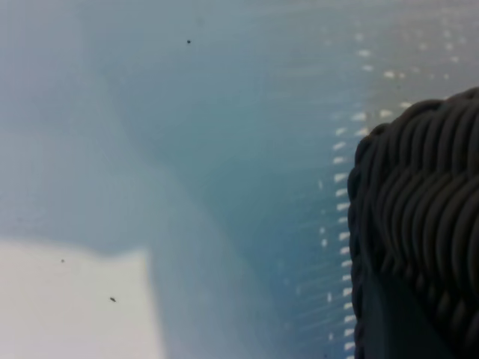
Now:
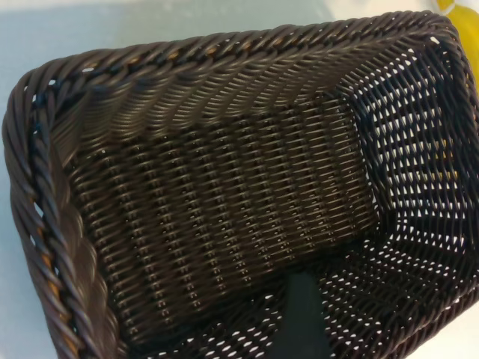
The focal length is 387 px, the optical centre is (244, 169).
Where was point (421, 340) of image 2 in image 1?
out of view
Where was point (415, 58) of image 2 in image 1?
out of view
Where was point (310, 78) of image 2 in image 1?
out of view
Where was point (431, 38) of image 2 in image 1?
out of view
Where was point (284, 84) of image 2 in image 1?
out of view
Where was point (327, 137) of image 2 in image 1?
out of view
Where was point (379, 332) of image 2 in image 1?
out of view
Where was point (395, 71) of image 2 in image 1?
out of view
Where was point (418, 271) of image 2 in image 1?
out of view
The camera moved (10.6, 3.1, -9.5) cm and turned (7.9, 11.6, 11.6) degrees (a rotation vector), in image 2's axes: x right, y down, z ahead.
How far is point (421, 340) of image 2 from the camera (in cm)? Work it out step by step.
In image 1: out of view, so can't triangulate
Depth ≈ 27.6 cm
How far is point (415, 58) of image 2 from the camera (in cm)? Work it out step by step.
In image 1: out of view, so can't triangulate
Depth ≈ 30.6 cm
